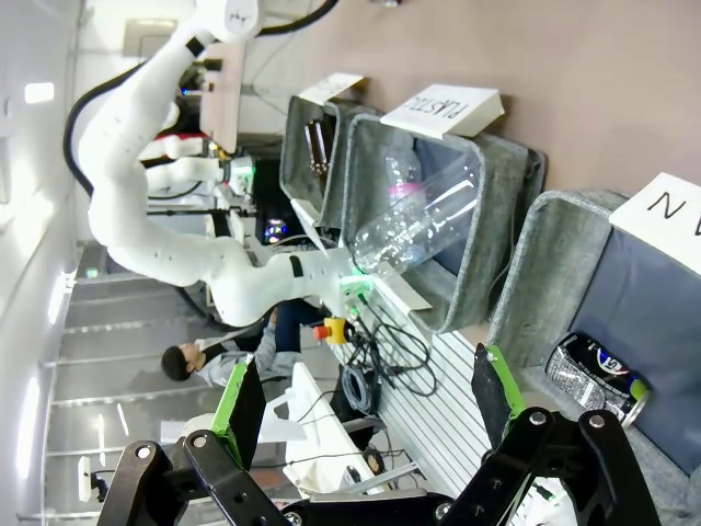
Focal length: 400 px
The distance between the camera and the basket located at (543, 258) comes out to 33.9 centimetres.
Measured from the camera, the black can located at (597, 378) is 31.0 centimetres away.
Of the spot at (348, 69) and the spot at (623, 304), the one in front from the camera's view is the spot at (623, 304).
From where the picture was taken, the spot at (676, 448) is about 25.5 centimetres away.
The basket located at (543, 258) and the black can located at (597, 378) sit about 12.5 centimetres from each other.
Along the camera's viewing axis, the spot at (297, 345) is 227.6 centimetres out.
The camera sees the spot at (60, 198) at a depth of 336.8 centimetres.
